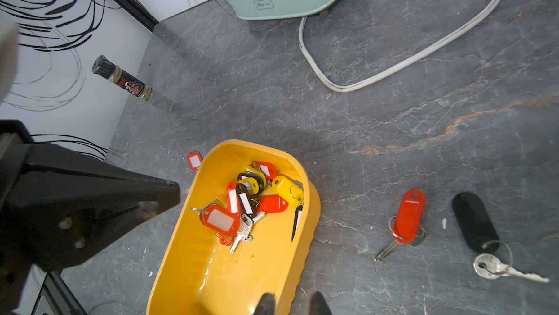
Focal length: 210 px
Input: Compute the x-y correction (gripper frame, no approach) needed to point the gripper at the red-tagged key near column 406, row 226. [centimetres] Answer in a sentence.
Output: The alignment correction needed for the red-tagged key near column 406, row 226 in the gripper's frame is 10.3 cm right and 3.4 cm down.
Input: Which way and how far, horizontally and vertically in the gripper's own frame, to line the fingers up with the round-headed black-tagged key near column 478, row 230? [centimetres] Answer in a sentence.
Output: In the end effector's frame, pointing the fingers straight at the round-headed black-tagged key near column 478, row 230 calls for a shift of 15.3 cm right and 2.5 cm down.
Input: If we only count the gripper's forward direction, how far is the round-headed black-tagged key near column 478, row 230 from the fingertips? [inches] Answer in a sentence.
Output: The remaining forward travel before the fingers are even with the round-headed black-tagged key near column 478, row 230 is 2.9 in.
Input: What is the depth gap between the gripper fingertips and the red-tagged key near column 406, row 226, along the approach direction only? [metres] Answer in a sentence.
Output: To be level with the red-tagged key near column 406, row 226, the gripper must still advance 0.090 m.
